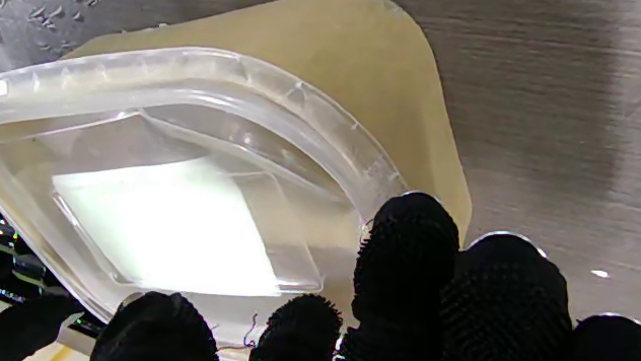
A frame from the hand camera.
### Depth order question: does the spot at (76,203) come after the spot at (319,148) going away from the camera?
Yep

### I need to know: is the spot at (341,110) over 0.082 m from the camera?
Yep

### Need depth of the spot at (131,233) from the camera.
0.207 m

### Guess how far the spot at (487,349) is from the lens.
0.095 m

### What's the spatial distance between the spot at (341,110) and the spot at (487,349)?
0.064 m

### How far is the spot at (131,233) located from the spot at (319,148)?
0.108 m

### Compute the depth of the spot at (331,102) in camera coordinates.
0.131 m

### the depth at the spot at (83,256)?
0.226 m

